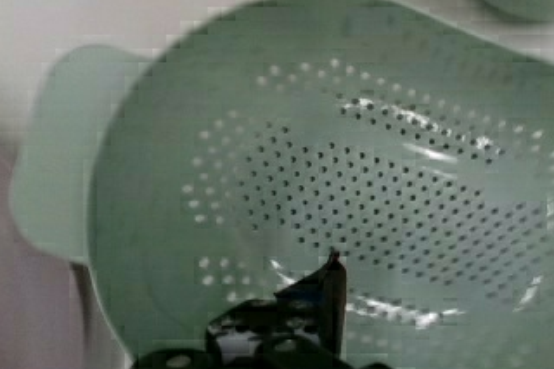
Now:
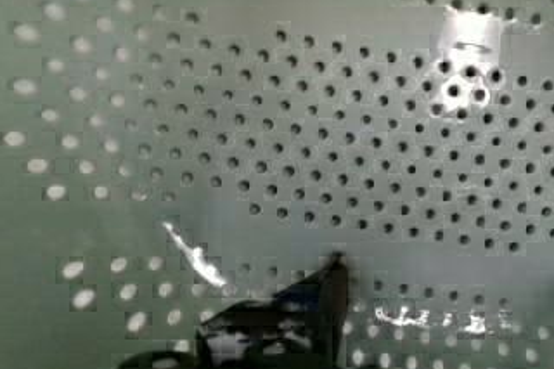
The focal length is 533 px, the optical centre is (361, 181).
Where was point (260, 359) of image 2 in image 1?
on the gripper
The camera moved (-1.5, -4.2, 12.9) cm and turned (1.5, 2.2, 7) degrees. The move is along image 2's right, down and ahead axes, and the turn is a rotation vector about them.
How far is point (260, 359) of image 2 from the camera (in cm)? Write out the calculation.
Same point in image 1: it moves with the camera, so can't triangulate
Depth ≈ 10.1 cm
